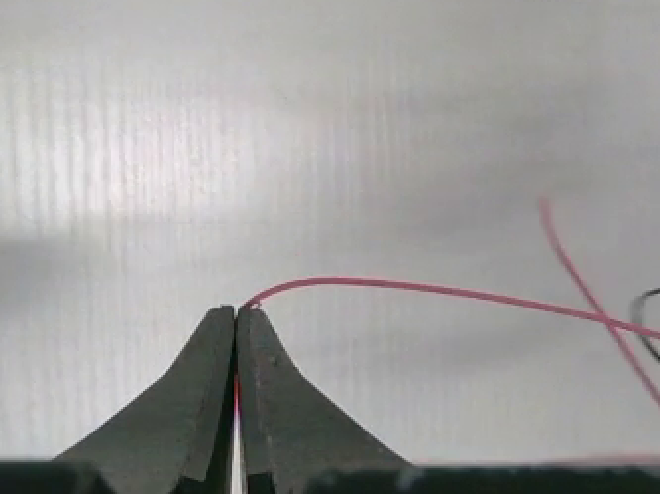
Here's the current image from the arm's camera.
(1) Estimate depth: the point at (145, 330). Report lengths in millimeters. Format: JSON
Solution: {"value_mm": 225}
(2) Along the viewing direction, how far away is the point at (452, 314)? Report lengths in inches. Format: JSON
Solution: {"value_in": 11.2}
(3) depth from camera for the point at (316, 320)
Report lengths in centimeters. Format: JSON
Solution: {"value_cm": 25.5}
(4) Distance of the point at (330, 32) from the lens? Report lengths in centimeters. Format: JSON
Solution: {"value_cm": 24.6}
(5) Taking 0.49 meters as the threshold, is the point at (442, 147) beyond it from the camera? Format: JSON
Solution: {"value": false}
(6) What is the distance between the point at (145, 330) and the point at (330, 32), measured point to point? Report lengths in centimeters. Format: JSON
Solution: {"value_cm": 10.9}
